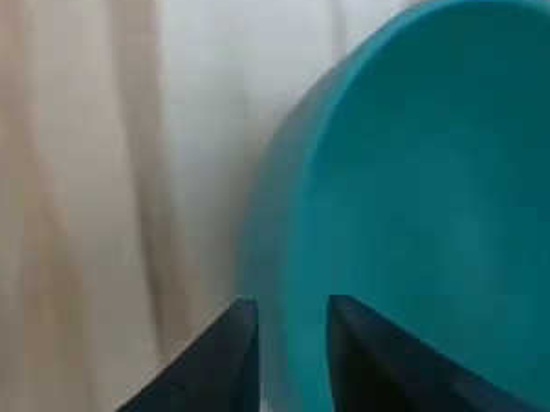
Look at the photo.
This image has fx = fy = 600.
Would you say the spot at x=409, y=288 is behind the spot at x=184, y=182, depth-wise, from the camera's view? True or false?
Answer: true
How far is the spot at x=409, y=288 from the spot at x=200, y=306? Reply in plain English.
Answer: It's about 3.0 inches.
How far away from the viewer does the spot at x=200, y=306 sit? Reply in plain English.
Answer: The depth is 7.4 inches.
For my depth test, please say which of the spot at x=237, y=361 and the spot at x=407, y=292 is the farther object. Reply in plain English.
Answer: The spot at x=407, y=292 is the farther one.
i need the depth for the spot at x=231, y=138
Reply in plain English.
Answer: Depth: 7.7 inches.
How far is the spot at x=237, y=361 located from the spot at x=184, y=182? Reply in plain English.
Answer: That's roughly 4.6 inches.
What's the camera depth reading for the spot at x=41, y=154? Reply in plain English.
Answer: It's about 6.4 inches away.
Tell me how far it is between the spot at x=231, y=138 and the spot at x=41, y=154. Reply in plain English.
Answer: It's about 2.4 inches.
